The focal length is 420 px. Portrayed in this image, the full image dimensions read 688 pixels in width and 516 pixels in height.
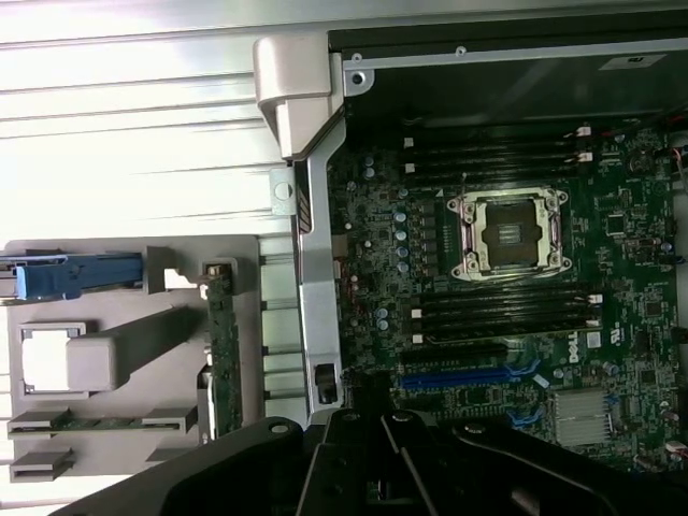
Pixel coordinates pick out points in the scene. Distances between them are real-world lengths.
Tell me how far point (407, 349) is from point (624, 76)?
242mm

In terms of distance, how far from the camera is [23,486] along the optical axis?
0.376m

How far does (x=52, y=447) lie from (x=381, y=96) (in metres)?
0.396

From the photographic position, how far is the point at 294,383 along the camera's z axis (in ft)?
1.222

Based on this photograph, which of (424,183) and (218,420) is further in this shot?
(424,183)

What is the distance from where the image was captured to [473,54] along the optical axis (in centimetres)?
20.0

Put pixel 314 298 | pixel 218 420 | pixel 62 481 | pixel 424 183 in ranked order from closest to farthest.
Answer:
pixel 314 298, pixel 218 420, pixel 424 183, pixel 62 481

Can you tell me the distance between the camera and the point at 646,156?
0.346 metres

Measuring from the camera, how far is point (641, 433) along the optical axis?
360 mm

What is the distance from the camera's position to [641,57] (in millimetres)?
233

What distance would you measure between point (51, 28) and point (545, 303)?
483 millimetres

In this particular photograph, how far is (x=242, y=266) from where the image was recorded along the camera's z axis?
36.3 cm

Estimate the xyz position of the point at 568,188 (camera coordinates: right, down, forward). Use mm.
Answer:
(188, -62, 351)

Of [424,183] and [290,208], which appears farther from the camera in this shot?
[424,183]

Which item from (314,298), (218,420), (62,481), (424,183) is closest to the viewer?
(314,298)

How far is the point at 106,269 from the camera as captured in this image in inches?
10.89

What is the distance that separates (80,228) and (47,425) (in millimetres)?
164

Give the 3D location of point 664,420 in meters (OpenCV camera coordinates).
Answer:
(0.277, 0.136, 0.360)

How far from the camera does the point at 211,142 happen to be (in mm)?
365

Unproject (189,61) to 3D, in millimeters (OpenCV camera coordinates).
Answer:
(-132, -173, 361)

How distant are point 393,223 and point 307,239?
0.147 m

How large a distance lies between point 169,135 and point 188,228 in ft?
0.268

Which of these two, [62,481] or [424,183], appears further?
[62,481]
